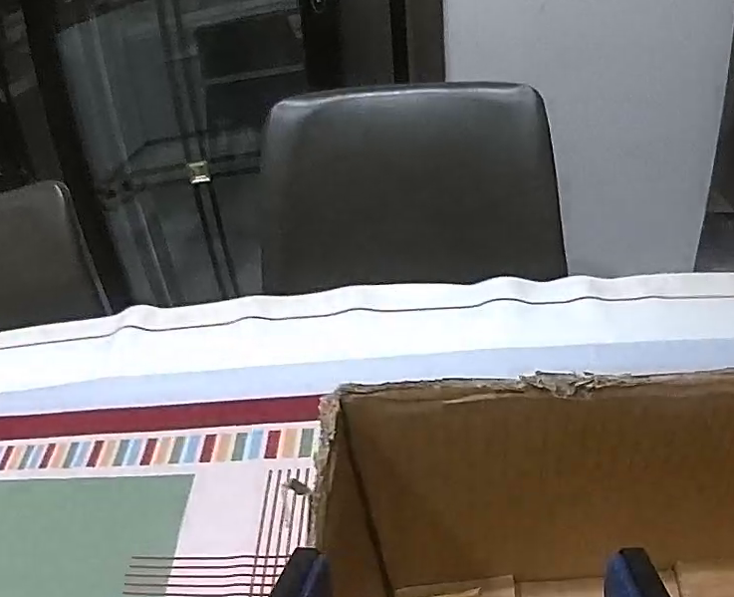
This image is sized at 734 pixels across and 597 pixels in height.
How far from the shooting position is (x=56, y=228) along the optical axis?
65.5 cm

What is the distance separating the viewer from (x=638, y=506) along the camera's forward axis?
0.24m

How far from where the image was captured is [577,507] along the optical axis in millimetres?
244

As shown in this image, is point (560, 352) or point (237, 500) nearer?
point (237, 500)

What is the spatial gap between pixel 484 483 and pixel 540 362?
22.5 cm

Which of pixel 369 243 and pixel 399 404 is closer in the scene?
pixel 399 404

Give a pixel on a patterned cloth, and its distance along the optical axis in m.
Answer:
(57, 583), 0.330 m

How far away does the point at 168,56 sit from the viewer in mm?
1261

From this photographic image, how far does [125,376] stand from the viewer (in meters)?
0.50

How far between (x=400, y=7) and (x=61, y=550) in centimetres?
108.2

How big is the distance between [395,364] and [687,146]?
102.9 centimetres

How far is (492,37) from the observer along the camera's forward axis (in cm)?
108.9

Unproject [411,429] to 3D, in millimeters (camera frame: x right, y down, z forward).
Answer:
(16, 48, 223)

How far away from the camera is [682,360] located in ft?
1.40

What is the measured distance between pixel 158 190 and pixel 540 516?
4.608 feet

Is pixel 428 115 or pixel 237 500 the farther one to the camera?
pixel 428 115

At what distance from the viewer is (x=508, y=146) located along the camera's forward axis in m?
0.74

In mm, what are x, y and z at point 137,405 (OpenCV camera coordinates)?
(-186, 79, 465)
